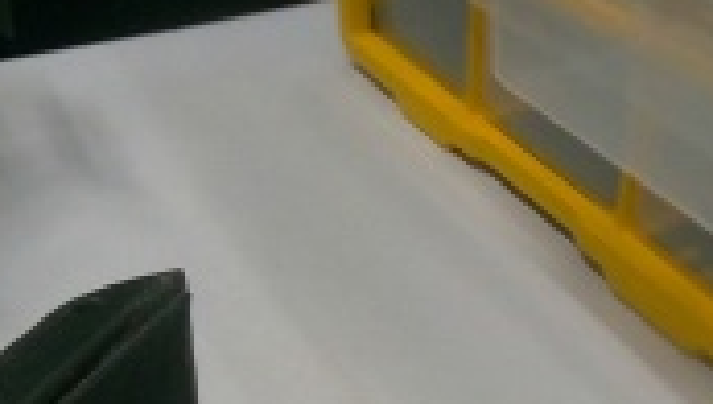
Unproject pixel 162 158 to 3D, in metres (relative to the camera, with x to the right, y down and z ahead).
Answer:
(-0.100, -0.022, 0.500)

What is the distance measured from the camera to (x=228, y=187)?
47.5cm

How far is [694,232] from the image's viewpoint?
1.134ft

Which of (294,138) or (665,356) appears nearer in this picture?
(665,356)

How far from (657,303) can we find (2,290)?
0.283 meters

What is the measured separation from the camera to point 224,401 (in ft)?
1.148

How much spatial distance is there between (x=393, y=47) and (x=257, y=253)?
7.13 inches

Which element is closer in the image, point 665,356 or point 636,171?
point 636,171

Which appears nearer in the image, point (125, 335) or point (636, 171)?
point (125, 335)

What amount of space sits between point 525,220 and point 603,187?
0.052 metres

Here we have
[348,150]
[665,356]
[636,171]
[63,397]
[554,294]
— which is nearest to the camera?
[63,397]

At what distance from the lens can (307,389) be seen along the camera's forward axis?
0.352 metres

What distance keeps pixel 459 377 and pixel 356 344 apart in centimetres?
4.7

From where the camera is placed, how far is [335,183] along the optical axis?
47.3 centimetres

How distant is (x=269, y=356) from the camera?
0.370 m

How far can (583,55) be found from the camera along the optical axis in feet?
0.839

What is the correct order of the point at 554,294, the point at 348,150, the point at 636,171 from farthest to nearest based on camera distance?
1. the point at 348,150
2. the point at 554,294
3. the point at 636,171

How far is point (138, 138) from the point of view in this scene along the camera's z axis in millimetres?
519

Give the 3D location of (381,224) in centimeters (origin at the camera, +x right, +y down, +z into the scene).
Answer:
(1.4, 1.2, 44.1)

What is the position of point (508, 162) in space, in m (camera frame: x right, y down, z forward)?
(0.077, -0.019, 0.445)

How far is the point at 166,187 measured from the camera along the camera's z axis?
1.565 feet

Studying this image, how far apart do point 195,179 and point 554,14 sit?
0.856ft

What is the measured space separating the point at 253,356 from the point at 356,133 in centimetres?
18.1
